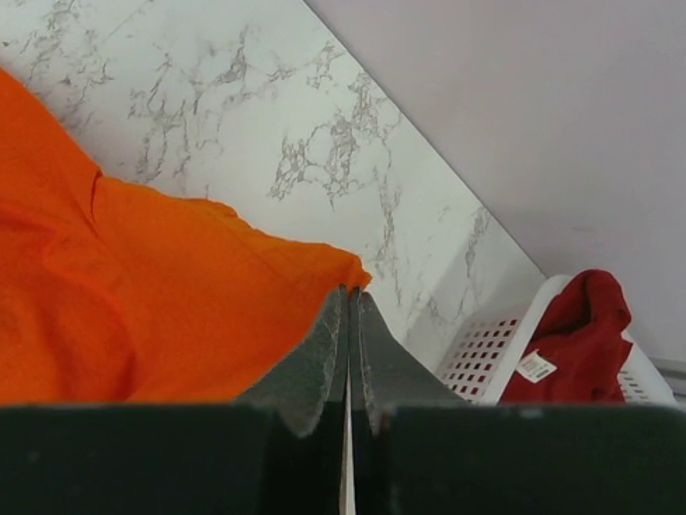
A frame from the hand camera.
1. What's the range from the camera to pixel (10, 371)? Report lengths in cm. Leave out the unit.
30.2
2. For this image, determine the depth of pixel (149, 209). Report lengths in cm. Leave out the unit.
30.3
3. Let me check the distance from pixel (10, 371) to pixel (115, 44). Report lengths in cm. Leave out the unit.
21.0
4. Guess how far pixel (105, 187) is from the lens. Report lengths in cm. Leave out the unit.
30.9
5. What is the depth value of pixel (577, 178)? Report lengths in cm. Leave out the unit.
41.5
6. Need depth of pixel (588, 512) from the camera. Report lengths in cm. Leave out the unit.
3.0
